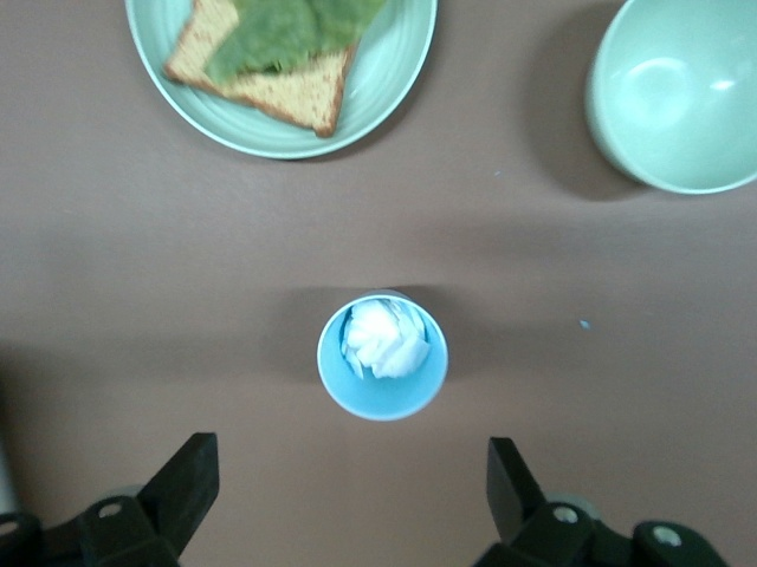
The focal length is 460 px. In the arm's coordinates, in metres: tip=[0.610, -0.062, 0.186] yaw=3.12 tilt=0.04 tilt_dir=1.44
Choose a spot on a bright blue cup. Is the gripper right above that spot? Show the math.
Bright blue cup: pixel (371, 398)
Spot straight below the gripper: (368, 351)
Error right in the image ≈ 0.002 m
Error up in the image ≈ -0.027 m
Image right, in the arm's axes = (cos(yaw), sin(yaw)) = (cos(3.12), sin(3.12)) = (-1.000, 0.022)
Image up, in the arm's axes = (-sin(yaw), cos(yaw)) = (-0.022, -1.000)
Move = error right × image right + error up × image up = 0.002 × (-1.000, 0.022) + (-0.027) × (-0.022, -1.000) = (-0.001, 0.027) m
Target = tip + move = (0.610, -0.062) + (-0.001, 0.027) = (0.609, -0.035) m
Length of the move = √((-0.001)² + 0.027²) = 0.027 m
Lined up (within 0.02 m)? 0.027 ≥ 0.02, so no
